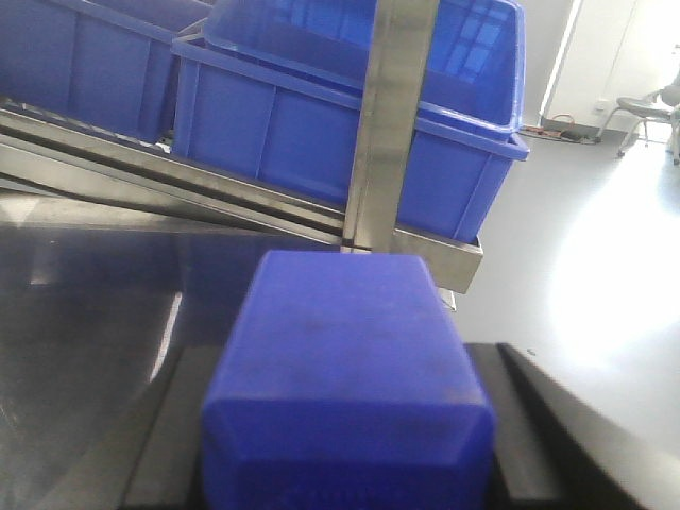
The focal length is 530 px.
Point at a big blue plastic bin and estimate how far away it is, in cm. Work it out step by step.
Position in the image: (345, 398)
Edges: (213, 380), (477, 380)
Size in the image = 477 - 213 = 264 px
True size: about 3.7 cm
Depth = focal length * true size / size in the image = 530 * 3.7 / 264 = 7.4 cm
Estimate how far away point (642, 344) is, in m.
1.830
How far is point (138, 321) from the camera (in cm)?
48.3
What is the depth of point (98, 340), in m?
0.453
